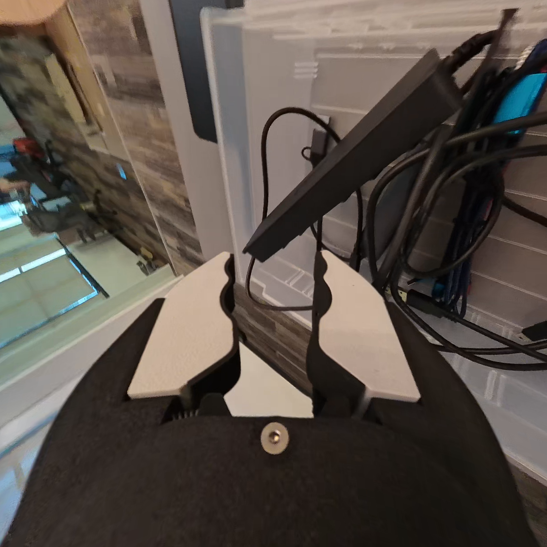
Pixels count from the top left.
Depth-wise, the spot at pixel x=175, y=344 or the black hub at x=357, y=169: which comes first?
=> The spot at pixel x=175, y=344
From where this photo was taken, how far away is the spot at pixel x=125, y=197?
=> Around 3.05m
For this image, determine the depth of the spot at pixel x=71, y=166.
=> Around 4.00m
Out of the spot at pixel x=90, y=266 and the spot at pixel x=475, y=81, which one is the farther away?
=> The spot at pixel x=90, y=266
Which object, the spot at pixel x=259, y=334 or the spot at pixel x=105, y=189, has more distance to the camera?
=> The spot at pixel x=105, y=189
Any idea how far the spot at pixel x=125, y=197 is from the spot at pixel x=105, y=189?
=> Around 0.75m
